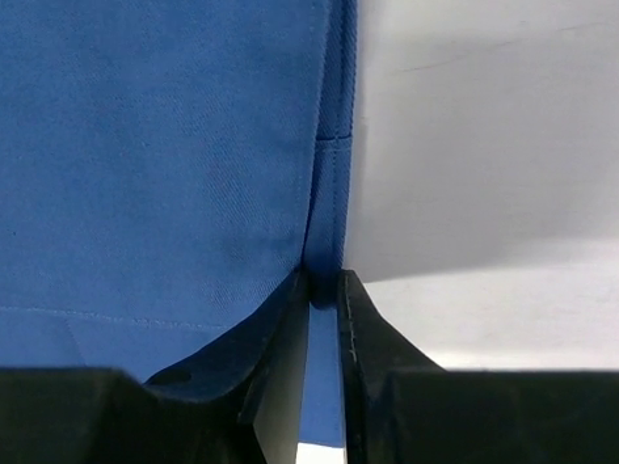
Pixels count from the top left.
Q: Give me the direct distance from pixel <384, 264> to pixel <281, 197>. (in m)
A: They're about 0.037m apart.
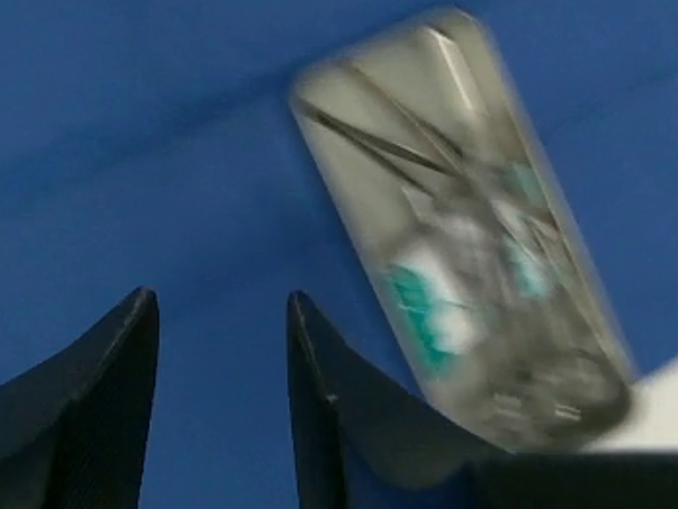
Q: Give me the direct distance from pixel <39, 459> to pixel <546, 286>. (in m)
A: They're about 0.323m apart.
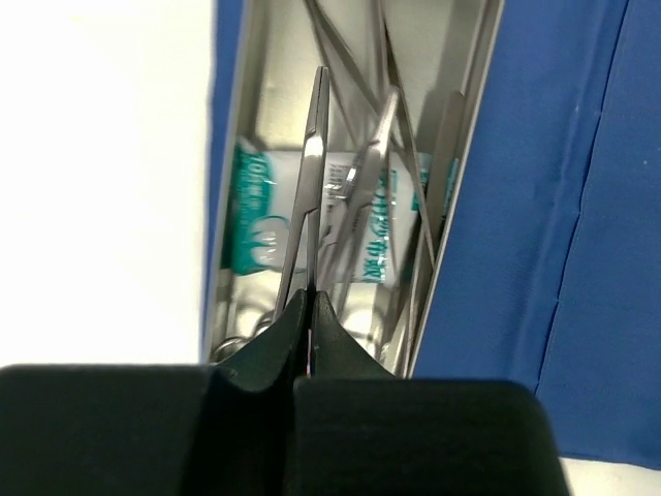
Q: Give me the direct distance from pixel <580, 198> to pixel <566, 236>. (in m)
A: They're about 0.017m apart.
